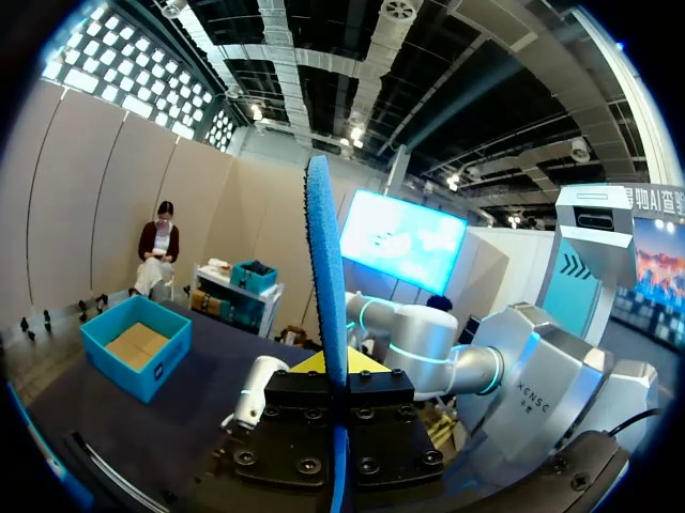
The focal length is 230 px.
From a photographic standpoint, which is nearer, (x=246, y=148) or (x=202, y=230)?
(x=202, y=230)

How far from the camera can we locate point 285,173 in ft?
7.665

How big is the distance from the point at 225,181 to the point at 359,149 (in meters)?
5.450

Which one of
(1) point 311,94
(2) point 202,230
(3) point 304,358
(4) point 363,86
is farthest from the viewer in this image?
(1) point 311,94

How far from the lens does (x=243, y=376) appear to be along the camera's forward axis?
0.741 metres

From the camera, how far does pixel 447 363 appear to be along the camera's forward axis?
0.373 metres

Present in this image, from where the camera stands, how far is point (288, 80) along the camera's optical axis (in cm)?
361.3

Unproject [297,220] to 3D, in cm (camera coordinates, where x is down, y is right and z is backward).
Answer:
(-44.4, -46.8, -237.5)

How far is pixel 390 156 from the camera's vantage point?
663.3 cm

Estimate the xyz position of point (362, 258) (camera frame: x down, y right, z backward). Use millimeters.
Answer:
(-35, 196, -2050)

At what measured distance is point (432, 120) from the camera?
3.782 m

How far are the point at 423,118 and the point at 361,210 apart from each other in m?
3.882

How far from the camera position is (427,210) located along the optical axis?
68.92 inches

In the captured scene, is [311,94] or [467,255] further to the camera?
[311,94]

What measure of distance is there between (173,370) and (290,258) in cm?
189.1

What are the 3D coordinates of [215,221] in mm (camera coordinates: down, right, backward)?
(-496, -1538, -2457)

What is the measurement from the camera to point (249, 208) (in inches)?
94.78

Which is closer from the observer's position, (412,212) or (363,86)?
(412,212)

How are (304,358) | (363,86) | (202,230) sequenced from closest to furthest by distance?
1. (304,358)
2. (202,230)
3. (363,86)

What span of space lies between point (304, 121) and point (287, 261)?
4984mm

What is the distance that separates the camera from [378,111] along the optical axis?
468.7 cm

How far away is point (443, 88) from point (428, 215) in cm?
353.7

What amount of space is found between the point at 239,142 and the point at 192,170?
5.612m
